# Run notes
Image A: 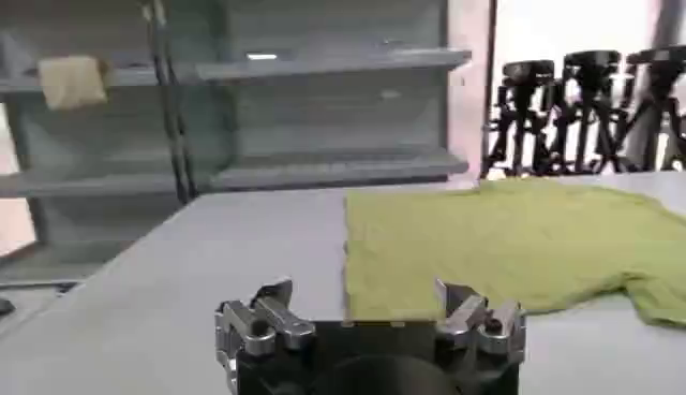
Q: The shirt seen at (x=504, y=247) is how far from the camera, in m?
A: It's roughly 0.46 meters from the lens.
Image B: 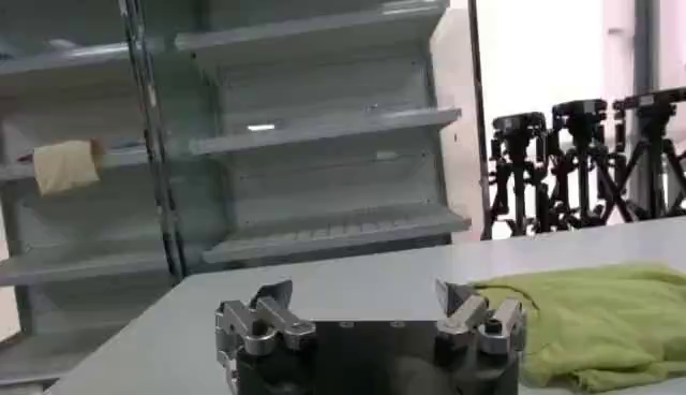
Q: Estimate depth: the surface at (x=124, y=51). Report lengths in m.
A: Estimated at 1.12 meters.
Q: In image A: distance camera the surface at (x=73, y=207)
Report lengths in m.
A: The depth is 1.62 meters.
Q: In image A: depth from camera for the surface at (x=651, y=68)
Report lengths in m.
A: The camera is 1.33 meters from the surface at (x=651, y=68).
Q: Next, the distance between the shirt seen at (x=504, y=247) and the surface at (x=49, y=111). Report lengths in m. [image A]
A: About 1.88 meters.
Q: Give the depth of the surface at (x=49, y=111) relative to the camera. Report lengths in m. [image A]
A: Somewhere near 1.52 meters.
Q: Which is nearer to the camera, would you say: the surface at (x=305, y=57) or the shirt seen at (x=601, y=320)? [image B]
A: The shirt seen at (x=601, y=320), by the look of it.
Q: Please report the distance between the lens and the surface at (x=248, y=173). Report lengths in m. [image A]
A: Looks like 1.27 meters.
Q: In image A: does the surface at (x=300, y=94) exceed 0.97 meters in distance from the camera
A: Yes
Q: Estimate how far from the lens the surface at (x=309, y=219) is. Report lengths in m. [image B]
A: Close to 1.47 meters.
